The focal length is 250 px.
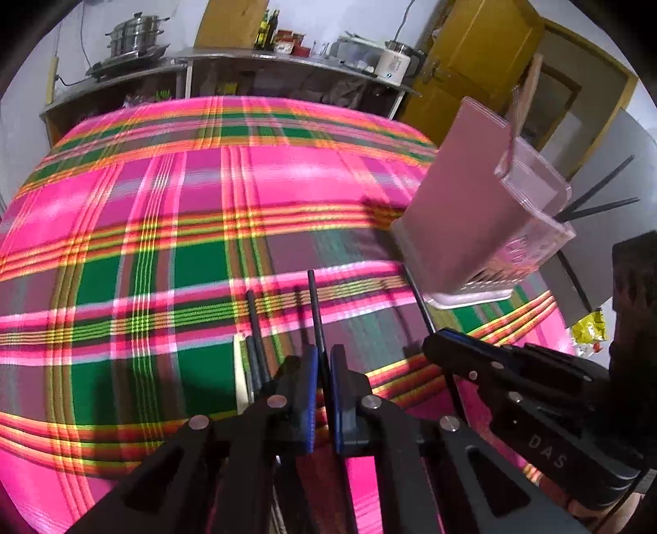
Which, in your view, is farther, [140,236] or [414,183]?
[414,183]

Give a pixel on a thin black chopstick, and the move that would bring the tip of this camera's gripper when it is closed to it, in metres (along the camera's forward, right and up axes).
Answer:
(315,312), offset (0.016, -0.006, 0.020)

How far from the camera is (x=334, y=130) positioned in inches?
13.03

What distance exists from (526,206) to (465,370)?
100 mm

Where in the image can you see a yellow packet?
(591, 328)

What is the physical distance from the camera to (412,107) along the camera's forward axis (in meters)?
1.12

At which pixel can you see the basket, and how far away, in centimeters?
[472, 197], 14.0 centimeters

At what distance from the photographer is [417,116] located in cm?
119.0

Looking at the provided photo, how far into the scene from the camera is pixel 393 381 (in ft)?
0.48

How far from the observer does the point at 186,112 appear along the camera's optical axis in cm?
27.3

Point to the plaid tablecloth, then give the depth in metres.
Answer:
(164, 230), 0.155 metres

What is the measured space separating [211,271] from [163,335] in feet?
0.17

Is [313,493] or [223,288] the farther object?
[223,288]

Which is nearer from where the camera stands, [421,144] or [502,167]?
[502,167]

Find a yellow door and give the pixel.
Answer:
[484, 53]

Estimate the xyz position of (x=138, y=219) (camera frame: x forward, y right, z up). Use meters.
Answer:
(0.153, -0.146, 0.053)

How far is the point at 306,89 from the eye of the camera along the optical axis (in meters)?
1.12

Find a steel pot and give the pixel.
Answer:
[136, 33]

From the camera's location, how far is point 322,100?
1.19 metres

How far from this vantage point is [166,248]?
5.87 inches

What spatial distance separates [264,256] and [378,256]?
9.0 cm

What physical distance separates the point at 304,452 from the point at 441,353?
3.91 inches

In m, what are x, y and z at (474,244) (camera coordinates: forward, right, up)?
(0.147, 0.100, 0.029)
